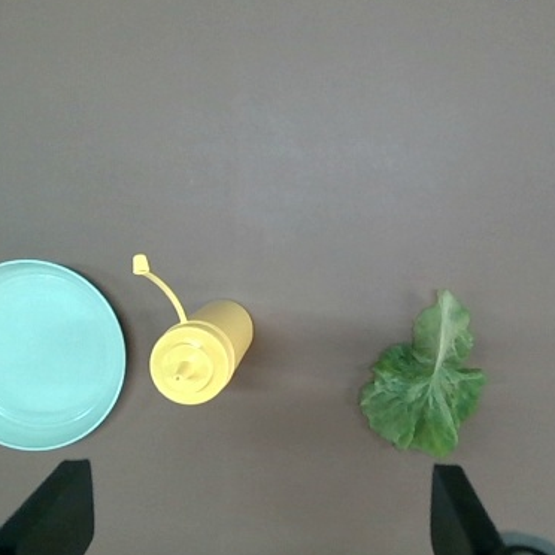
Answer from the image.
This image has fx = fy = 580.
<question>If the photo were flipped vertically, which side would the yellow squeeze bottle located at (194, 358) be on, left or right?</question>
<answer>left</answer>
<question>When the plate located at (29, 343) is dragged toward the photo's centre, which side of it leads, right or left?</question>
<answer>right</answer>
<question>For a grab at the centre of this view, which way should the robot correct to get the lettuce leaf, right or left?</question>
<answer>right</answer>
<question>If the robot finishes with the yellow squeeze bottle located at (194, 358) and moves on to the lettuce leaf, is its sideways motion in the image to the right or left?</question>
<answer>right</answer>
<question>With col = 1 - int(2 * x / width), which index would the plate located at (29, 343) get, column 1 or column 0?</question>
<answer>column 1</answer>
